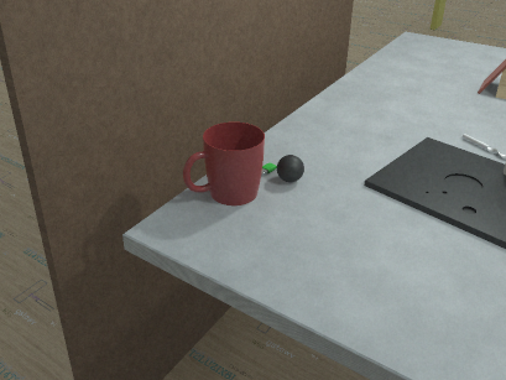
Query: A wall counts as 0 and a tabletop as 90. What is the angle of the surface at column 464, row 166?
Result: ~90 deg
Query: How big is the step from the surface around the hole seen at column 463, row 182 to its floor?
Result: ~0.4 centimeters
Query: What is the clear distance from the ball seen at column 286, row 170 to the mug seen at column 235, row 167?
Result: ~3.3 centimeters
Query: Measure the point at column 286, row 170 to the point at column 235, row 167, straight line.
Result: ~10.5 centimeters
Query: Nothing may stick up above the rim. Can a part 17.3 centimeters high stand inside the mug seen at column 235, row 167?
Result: No
